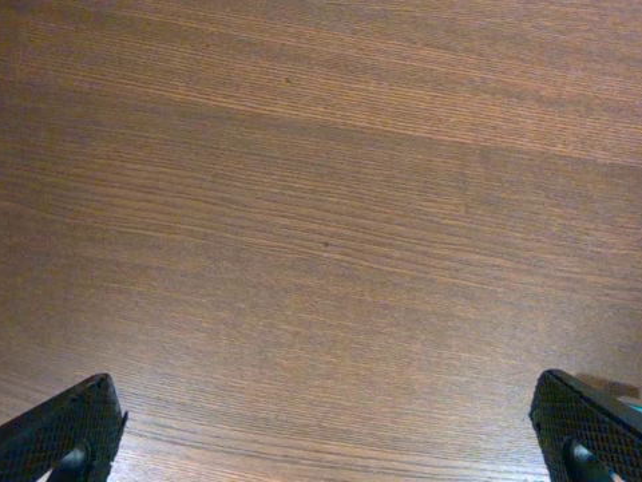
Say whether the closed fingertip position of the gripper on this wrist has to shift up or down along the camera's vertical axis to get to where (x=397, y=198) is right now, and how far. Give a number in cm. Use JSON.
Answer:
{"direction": "up", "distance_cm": 6.5}

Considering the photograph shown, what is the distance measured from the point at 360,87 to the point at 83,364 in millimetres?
303

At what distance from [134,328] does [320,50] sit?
0.838 ft

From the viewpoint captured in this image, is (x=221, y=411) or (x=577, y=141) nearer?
(x=577, y=141)

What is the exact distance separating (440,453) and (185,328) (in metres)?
0.217

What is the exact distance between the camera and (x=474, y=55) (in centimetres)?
31.3

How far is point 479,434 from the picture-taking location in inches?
12.68

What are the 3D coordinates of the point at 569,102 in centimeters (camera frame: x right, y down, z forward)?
(18.0, -10.0, 30.9)

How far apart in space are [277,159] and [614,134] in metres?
0.247

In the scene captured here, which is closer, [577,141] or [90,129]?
[577,141]

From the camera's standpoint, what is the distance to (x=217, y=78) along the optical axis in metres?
0.329

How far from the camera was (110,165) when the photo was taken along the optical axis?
1.107 feet

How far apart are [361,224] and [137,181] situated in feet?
0.575

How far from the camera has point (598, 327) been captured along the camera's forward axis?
0.313m

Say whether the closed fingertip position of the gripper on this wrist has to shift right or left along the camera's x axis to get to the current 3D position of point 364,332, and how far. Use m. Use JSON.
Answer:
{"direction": "right", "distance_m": 0.031}

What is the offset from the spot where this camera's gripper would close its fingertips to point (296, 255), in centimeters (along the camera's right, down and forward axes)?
(-2.0, -2.3, 23.3)

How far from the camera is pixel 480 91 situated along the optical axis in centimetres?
31.3

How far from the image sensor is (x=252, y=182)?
32.9 centimetres

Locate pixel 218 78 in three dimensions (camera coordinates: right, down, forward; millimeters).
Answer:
(-77, -122, 328)

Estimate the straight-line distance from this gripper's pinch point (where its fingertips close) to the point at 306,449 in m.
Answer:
0.270

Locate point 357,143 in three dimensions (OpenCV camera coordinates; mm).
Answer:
(27, -72, 322)

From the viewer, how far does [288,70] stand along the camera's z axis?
0.324 m

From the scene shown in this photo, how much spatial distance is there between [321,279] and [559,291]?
0.176 m

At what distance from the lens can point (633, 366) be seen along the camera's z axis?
312mm

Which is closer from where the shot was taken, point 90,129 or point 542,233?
point 542,233
